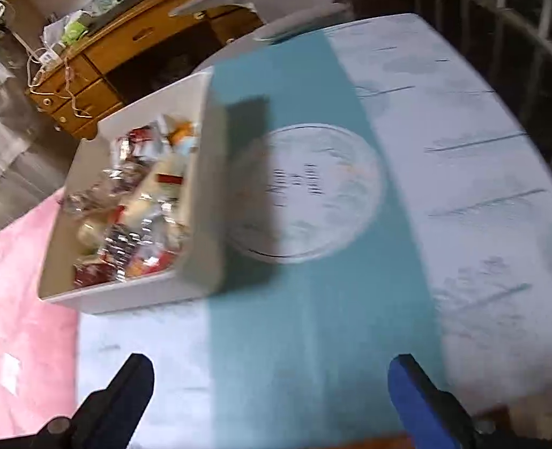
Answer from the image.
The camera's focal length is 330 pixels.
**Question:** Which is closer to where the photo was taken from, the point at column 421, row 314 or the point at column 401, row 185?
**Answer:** the point at column 421, row 314

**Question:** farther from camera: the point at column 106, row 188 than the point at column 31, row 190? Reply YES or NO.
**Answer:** NO

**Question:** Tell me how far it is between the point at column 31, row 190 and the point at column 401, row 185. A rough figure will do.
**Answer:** 1727 millimeters

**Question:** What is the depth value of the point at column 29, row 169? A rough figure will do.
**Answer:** 1248 millimeters

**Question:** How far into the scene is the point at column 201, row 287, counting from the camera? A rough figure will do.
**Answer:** 320 millimeters

